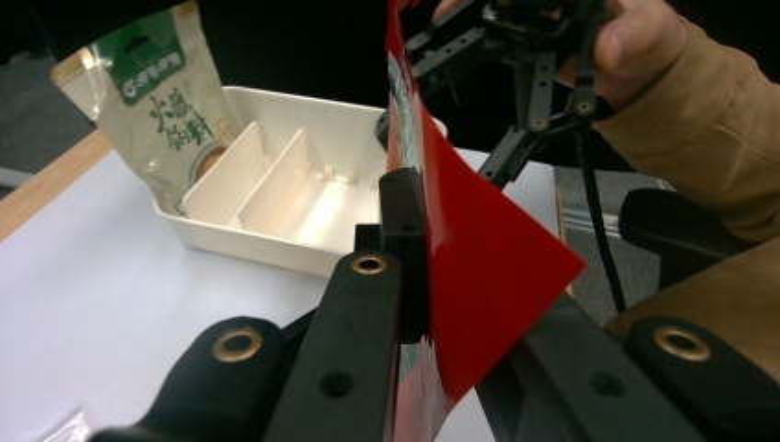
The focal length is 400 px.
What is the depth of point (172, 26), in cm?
31.9
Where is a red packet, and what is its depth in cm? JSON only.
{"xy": [503, 266], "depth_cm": 6.1}
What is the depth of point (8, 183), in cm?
135.6
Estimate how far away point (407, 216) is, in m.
0.09
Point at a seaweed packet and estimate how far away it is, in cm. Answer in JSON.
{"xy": [138, 80], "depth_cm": 30.2}
